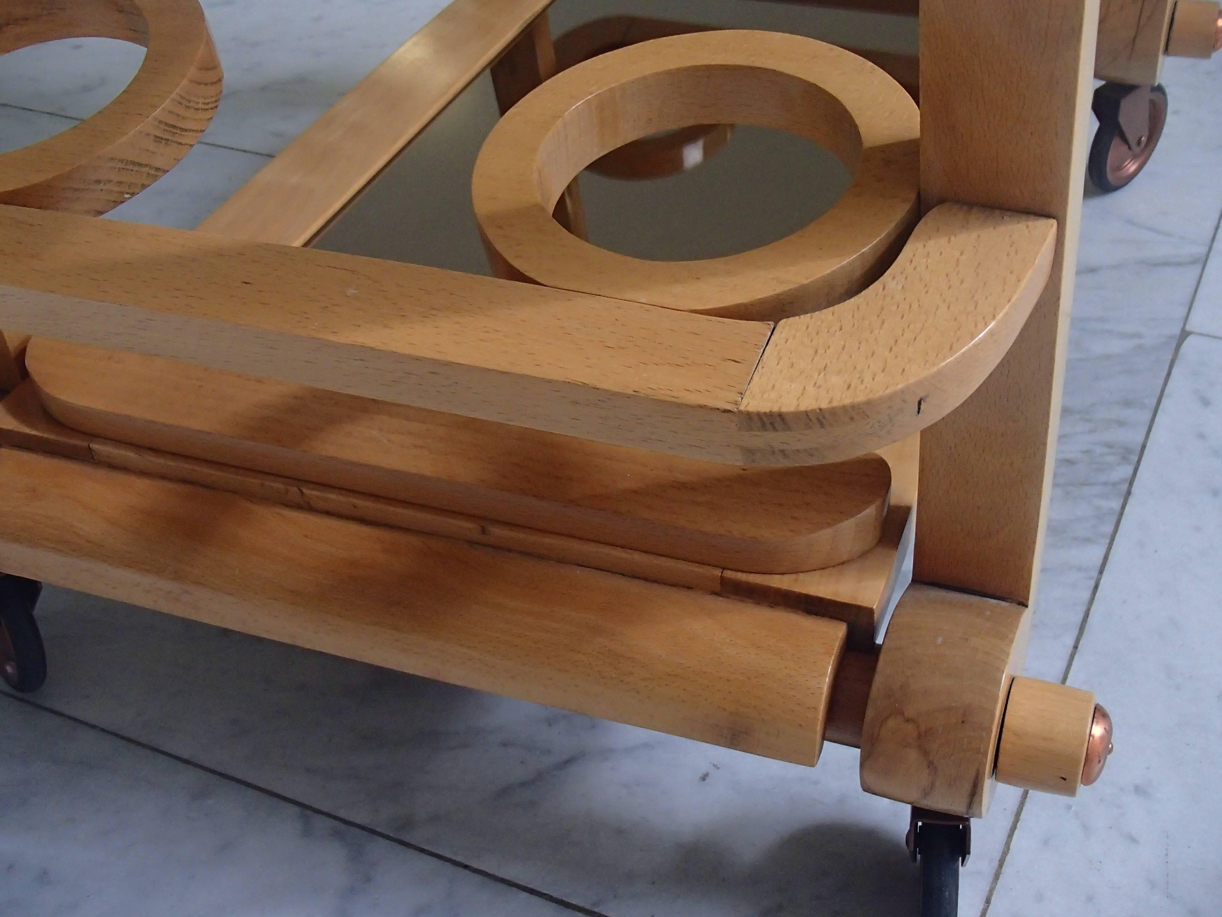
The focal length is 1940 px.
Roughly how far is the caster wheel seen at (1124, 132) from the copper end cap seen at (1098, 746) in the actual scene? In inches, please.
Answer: 12.5 inches.
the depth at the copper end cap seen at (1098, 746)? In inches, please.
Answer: 18.7 inches.
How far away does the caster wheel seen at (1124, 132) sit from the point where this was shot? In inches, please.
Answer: 28.3 inches.
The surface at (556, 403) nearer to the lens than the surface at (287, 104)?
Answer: Yes.
